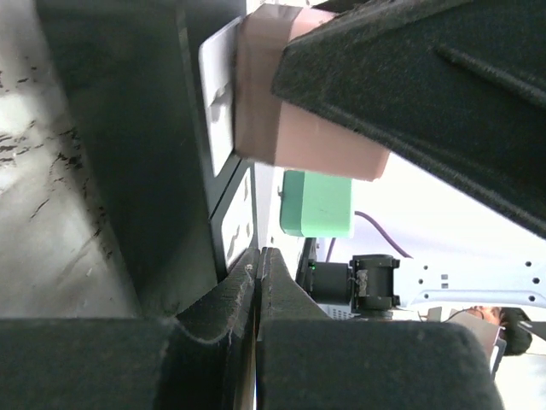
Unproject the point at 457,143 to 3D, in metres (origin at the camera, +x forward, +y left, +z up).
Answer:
(0.083, -0.042, 0.014)

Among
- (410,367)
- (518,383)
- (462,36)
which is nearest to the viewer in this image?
(410,367)

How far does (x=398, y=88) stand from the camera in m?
0.079

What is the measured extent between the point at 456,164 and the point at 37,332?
0.084 m

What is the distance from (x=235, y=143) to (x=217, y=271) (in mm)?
41

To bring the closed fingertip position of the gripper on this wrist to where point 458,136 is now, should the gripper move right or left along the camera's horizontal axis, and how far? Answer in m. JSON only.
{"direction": "right", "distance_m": 0.046}

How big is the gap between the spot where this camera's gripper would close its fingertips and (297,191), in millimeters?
91

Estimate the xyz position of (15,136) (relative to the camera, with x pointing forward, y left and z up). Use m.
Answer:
(0.088, 0.061, 0.016)

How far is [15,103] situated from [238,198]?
0.067m

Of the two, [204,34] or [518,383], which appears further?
[518,383]

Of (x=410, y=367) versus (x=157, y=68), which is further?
(x=157, y=68)

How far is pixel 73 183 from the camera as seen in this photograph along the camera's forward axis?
10.6 centimetres

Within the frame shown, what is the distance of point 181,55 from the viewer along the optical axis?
7.8 cm

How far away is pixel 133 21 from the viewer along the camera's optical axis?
7.7 cm

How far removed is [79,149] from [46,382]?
0.091 metres

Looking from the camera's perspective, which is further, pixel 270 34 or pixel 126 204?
pixel 126 204

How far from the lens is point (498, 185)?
8.3 cm

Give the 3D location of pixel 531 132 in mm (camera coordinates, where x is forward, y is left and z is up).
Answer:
(78, -56, 16)

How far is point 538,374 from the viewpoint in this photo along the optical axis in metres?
2.512

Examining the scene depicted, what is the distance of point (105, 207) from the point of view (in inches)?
4.45

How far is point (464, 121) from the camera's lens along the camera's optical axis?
0.262ft

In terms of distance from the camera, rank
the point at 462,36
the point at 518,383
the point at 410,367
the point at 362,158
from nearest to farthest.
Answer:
the point at 410,367 → the point at 462,36 → the point at 362,158 → the point at 518,383

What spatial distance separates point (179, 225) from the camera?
0.361 ft

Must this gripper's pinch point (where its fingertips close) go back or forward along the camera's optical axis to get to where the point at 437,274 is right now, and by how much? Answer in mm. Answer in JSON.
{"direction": "forward", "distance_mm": 292}

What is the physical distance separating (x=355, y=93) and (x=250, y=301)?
0.057 metres

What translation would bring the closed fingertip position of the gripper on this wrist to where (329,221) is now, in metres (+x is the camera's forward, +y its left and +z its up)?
(0.074, -0.039, 0.010)
